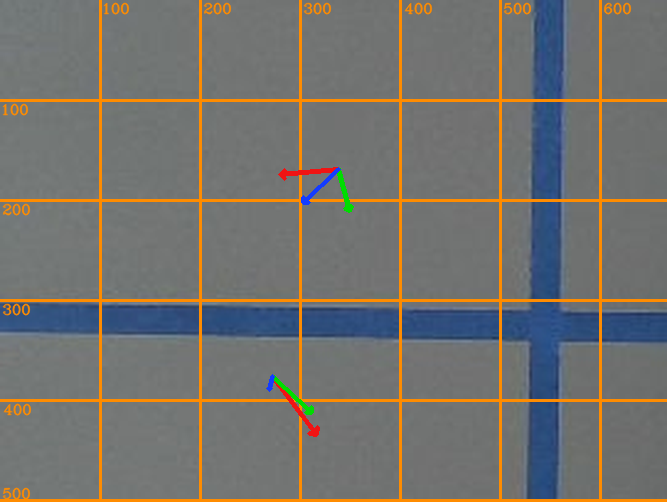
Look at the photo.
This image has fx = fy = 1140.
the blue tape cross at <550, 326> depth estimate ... 37 cm
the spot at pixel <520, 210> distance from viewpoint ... 37 cm
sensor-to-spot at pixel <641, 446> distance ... 36 cm
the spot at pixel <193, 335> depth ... 38 cm
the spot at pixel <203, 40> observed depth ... 39 cm
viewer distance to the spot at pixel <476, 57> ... 38 cm
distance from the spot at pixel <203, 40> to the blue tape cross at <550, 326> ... 15 cm
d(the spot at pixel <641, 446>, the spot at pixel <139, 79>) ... 21 cm
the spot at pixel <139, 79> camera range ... 39 cm
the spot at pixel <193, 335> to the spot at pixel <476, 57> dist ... 13 cm
